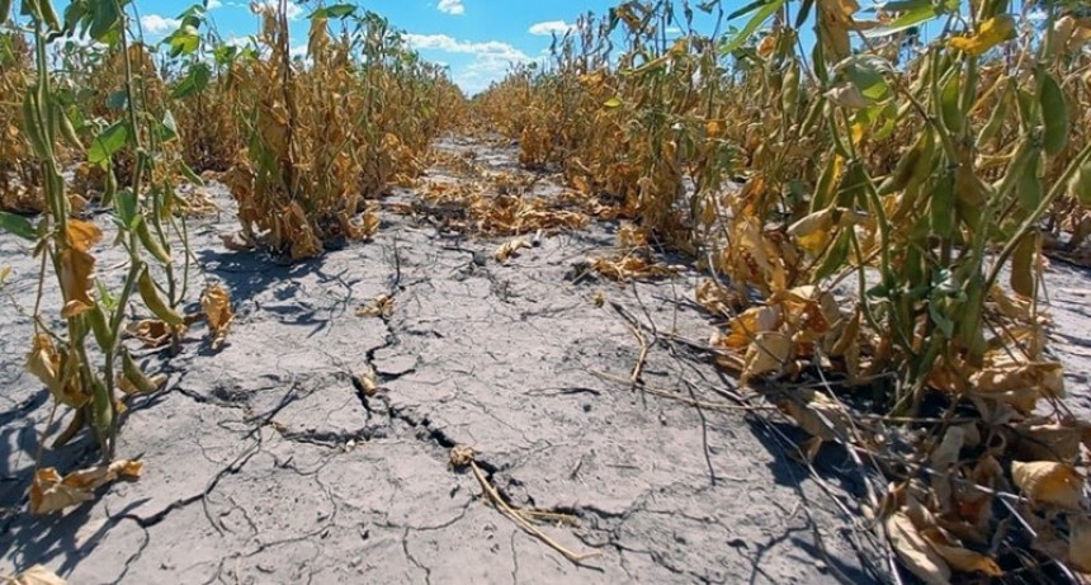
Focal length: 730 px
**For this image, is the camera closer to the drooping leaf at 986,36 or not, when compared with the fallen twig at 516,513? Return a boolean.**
true

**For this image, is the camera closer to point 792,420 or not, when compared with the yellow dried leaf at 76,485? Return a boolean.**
false

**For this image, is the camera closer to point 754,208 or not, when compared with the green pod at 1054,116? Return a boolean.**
false

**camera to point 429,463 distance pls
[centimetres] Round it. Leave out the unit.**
51

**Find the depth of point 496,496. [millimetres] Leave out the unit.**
474

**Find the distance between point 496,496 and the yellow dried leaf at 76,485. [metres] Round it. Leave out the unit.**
0.26

